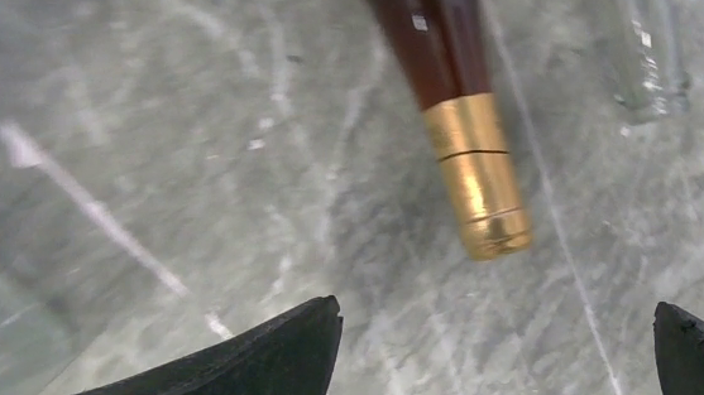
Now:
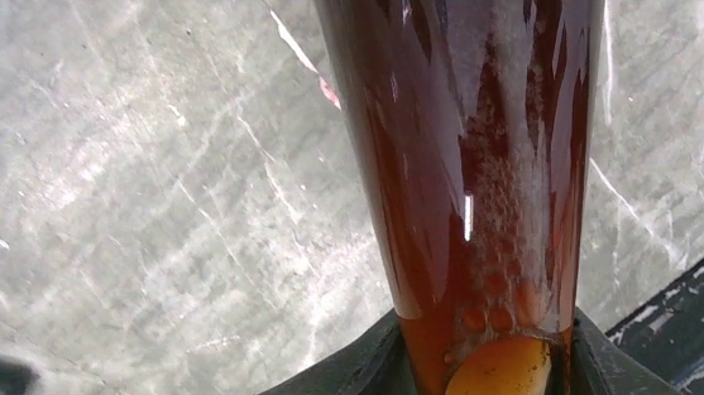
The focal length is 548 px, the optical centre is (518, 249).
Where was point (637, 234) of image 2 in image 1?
out of view
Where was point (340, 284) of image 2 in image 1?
out of view
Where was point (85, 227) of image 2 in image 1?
out of view
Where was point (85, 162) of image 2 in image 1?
out of view
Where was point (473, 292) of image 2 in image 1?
moved
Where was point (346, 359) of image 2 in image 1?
on the gripper
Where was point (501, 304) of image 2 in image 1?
out of view
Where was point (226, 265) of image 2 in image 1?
out of view
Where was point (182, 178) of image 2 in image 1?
out of view
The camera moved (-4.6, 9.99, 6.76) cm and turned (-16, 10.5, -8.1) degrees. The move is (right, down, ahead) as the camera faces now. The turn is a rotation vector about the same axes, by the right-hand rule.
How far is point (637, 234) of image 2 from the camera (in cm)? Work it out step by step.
Same point in image 1: out of view, so can't triangulate
Estimated depth ≈ 29.1 cm
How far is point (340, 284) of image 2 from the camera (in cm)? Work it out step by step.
Same point in image 1: out of view, so can't triangulate
Estimated depth ≈ 24.3 cm
